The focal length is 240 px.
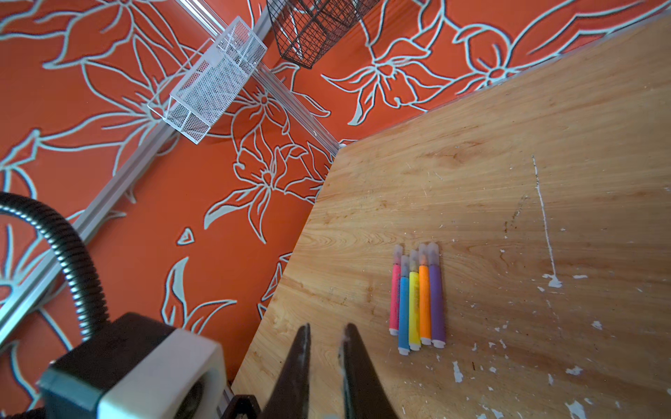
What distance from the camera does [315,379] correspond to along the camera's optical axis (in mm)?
402

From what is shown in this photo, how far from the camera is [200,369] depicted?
8.2 centimetres

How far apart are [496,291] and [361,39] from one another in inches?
20.85

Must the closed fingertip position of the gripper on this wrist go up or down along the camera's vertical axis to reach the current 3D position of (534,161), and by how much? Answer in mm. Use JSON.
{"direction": "up", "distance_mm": 105}

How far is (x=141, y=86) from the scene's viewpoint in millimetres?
543

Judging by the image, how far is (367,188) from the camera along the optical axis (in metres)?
0.589

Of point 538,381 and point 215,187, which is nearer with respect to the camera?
point 538,381

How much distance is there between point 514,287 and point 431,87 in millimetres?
448

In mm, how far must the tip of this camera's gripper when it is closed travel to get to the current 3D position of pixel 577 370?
267

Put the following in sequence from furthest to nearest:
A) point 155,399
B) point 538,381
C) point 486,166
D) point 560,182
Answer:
point 486,166
point 560,182
point 538,381
point 155,399

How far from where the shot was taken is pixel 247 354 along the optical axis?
580 millimetres

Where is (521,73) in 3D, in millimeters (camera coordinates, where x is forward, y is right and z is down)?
(435, 359, -225)

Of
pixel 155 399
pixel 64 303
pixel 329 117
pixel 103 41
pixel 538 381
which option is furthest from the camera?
pixel 329 117

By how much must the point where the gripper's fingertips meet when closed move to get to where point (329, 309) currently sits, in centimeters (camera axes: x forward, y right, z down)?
(37.0, 0.5, 14.7)

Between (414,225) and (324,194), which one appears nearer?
(414,225)

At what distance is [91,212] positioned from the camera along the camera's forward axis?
0.457 m

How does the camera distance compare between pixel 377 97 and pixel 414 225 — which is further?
pixel 377 97

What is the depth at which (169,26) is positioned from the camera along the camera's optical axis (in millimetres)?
589

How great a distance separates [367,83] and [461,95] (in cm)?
22.5

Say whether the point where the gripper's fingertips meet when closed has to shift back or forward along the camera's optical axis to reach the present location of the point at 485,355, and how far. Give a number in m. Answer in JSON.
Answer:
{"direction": "forward", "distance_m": 0.165}

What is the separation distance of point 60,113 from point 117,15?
24.7cm

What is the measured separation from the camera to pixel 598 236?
0.245m

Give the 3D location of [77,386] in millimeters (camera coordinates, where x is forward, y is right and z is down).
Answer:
(72, -77, 53)

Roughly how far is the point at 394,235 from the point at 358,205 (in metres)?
0.151

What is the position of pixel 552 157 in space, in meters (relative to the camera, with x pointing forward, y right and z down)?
(0.317, 0.303, -0.057)

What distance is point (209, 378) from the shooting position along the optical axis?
0.298 ft

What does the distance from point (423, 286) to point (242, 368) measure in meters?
0.487
